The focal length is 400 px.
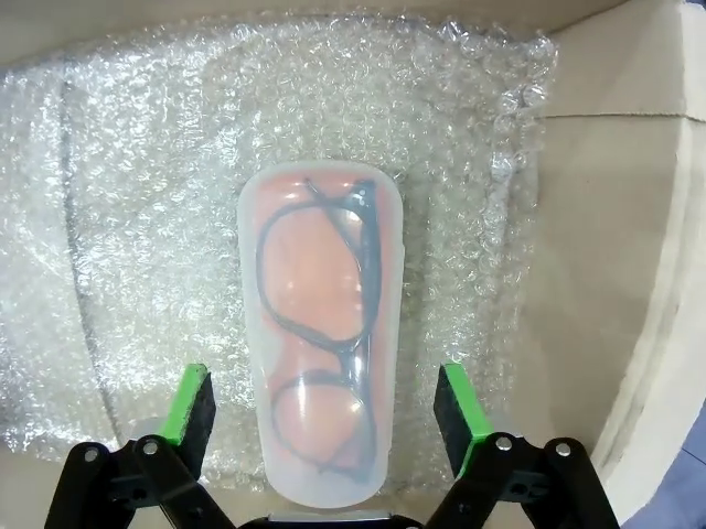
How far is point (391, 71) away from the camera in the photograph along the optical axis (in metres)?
0.139

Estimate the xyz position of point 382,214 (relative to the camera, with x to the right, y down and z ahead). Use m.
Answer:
(0.010, -0.021, 0.140)

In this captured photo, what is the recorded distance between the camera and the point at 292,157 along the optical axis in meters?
0.152

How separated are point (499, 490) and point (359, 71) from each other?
0.145 metres

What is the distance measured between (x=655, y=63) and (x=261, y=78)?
5.38 inches

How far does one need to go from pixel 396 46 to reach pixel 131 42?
0.358 feet

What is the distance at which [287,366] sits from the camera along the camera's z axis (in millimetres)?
164

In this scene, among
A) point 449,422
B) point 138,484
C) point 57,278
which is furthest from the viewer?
point 57,278

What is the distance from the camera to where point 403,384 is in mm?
177

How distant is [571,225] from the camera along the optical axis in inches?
4.86

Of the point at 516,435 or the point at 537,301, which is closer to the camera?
the point at 516,435

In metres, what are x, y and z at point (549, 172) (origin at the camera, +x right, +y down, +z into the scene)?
(0.074, -0.038, 0.134)

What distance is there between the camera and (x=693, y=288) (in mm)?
90

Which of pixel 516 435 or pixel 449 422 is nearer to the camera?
pixel 516 435

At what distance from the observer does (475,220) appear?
0.156 metres

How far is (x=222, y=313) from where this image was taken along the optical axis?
17.4 cm

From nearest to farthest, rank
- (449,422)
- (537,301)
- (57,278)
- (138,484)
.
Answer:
(138,484), (449,422), (537,301), (57,278)

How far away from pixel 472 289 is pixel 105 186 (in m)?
0.170

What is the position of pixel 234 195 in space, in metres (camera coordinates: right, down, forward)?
(-0.049, -0.032, 0.157)

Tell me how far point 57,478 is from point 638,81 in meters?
0.342

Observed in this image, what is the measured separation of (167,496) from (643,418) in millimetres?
140

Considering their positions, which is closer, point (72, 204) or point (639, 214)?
point (639, 214)

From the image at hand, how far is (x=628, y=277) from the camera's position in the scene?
97mm
